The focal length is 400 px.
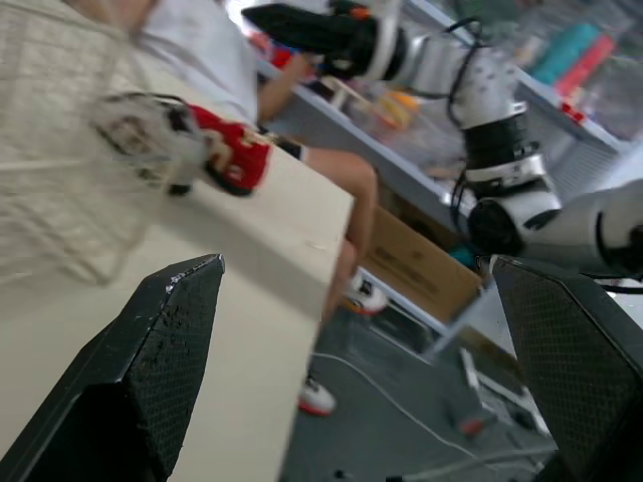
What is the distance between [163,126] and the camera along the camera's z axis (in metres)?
0.382

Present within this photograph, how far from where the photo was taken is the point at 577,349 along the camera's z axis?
0.069 meters

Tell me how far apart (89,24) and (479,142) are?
33.7cm

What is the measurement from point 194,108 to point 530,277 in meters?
0.492

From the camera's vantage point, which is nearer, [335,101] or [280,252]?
[280,252]

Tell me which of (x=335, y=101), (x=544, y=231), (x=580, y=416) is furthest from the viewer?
(x=335, y=101)

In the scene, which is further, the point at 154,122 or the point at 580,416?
the point at 154,122

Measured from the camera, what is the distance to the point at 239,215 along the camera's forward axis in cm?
44.8

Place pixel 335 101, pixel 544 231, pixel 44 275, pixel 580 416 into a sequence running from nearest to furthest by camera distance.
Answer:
pixel 580 416 → pixel 44 275 → pixel 544 231 → pixel 335 101

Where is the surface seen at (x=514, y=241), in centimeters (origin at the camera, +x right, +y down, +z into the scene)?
(18.7, 0.0, 38.8)

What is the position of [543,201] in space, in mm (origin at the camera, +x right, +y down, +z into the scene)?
(210, -39, 379)

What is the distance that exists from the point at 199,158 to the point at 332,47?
17.0 centimetres

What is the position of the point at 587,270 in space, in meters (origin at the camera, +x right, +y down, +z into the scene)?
(0.225, 0.025, 0.336)

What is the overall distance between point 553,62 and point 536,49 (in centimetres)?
6.9

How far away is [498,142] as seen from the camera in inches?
15.14

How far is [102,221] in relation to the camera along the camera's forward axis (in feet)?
1.022

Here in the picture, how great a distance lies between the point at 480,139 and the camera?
1.286ft

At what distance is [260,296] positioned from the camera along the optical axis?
358 millimetres

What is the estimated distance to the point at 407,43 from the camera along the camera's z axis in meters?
0.384

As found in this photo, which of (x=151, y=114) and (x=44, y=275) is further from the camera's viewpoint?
(x=151, y=114)

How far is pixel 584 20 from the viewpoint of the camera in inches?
50.14

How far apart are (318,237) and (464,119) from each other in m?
0.228

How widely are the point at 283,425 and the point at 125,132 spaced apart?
31.2cm
